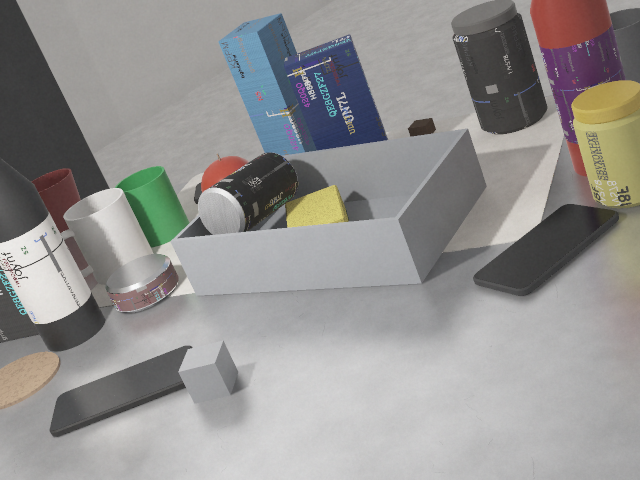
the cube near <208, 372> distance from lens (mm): 956
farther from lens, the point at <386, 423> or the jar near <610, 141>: jar near <610, 141>
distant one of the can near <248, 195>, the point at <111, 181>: point at <111, 181>
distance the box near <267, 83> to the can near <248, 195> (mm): 224
